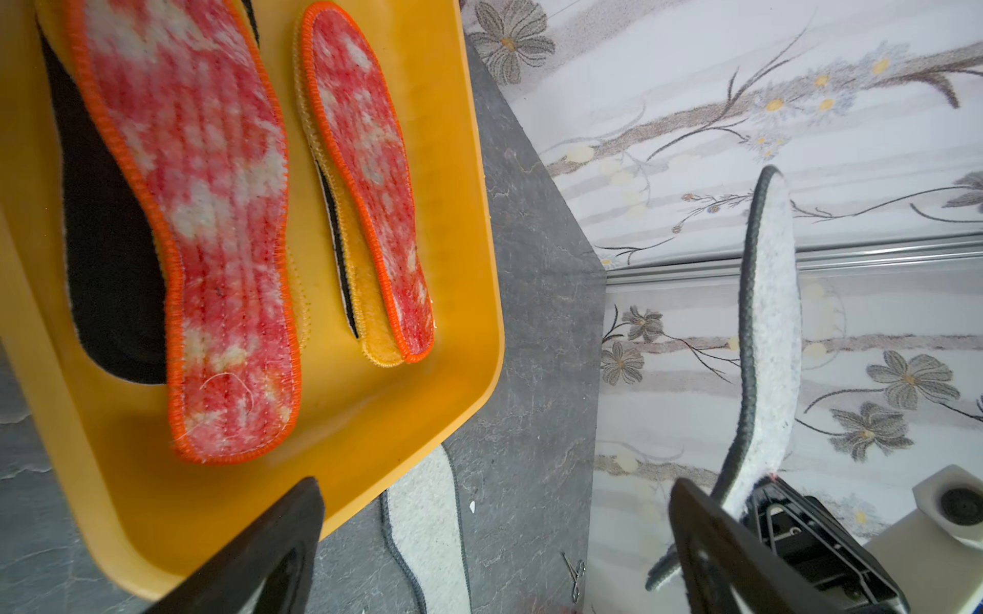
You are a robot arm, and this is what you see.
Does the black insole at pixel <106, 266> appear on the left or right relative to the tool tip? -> left
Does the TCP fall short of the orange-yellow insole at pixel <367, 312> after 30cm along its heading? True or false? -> false
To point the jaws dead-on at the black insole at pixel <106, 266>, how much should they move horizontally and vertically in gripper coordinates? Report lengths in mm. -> 172mm left, then 34mm up
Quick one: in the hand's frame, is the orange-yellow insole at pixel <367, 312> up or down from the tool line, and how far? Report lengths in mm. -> 27mm down
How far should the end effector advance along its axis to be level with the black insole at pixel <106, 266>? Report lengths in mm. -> around 78mm
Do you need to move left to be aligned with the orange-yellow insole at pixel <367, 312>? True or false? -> true
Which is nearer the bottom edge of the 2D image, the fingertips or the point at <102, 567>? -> the point at <102, 567>
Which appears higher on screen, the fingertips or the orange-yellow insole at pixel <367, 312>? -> the orange-yellow insole at pixel <367, 312>
